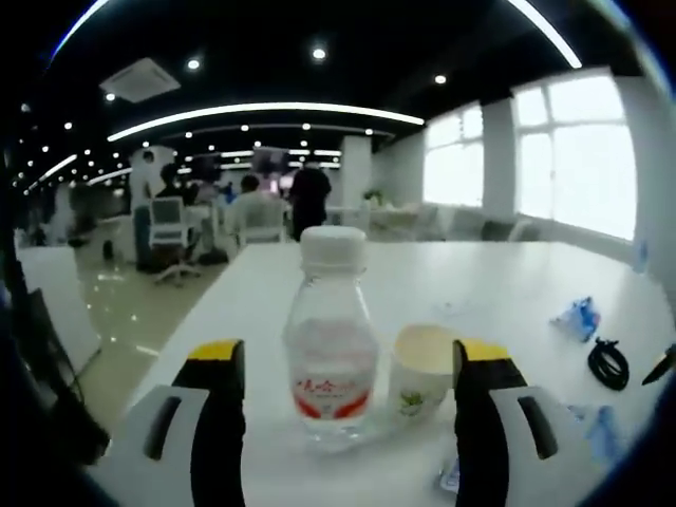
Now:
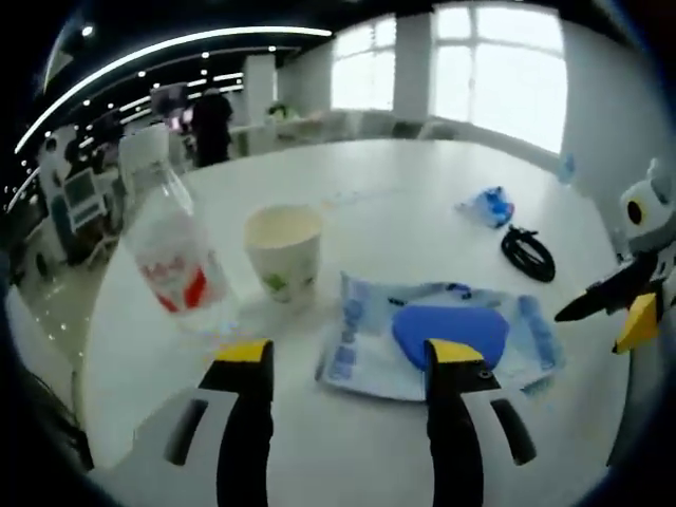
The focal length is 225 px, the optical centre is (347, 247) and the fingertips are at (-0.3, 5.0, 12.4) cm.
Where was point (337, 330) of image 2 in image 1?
[453, 442]
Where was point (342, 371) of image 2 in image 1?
[456, 478]
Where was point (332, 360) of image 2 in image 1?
[451, 470]
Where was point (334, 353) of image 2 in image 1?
[453, 464]
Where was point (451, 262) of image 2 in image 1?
[548, 380]
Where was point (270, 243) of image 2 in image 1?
[418, 366]
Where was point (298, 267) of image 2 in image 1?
[438, 391]
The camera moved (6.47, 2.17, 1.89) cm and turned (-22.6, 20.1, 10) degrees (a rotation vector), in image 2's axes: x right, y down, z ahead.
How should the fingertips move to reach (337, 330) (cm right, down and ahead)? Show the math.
In image 1: (453, 442)
Lens distortion: too large to triangulate
Depth by eye ≈ 16.1 cm
Right of the camera ≈ -0.8 cm
Down from the camera ≈ 6.2 cm
From the fingertips = (right, down, depth) - fingertips = (-0.8, 6.2, 16.1) - (-0.3, 5.0, 12.4) = (-0.5, 1.2, 3.7) cm
Is that point where the fingertips would close? no
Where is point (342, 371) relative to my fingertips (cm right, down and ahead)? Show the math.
In image 1: (456, 478)
Lens distortion: too large to triangulate
Depth by eye ≈ 14.0 cm
Right of the camera ≈ -0.3 cm
Down from the camera ≈ 8.7 cm
From the fingertips = (right, down, depth) - fingertips = (-0.3, 8.7, 14.0) - (-0.3, 5.0, 12.4) = (0.0, 3.7, 1.6) cm
Is that point where the fingertips would close? no
